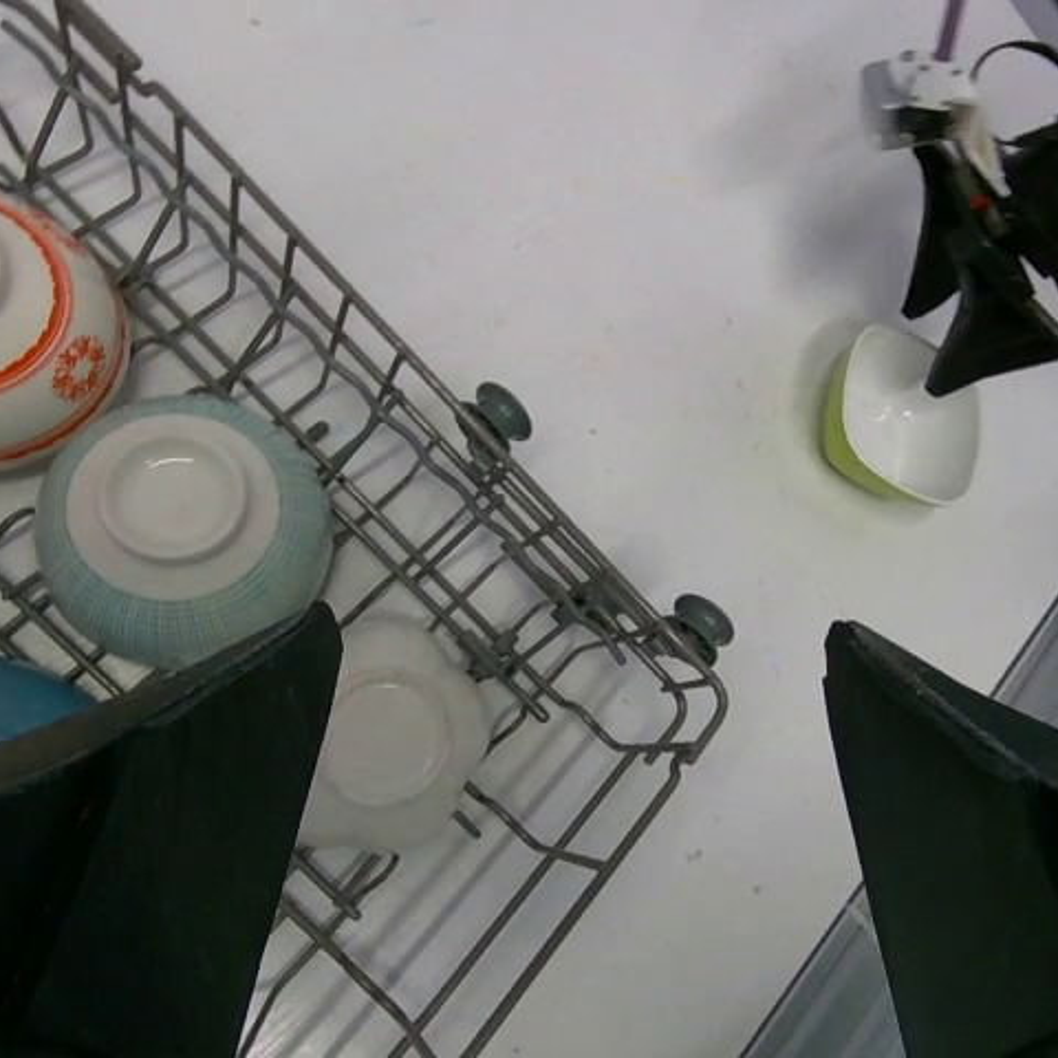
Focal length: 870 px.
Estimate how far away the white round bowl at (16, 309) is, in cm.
32.5
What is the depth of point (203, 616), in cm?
31.7
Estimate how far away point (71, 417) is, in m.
0.330
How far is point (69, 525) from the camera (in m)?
0.304
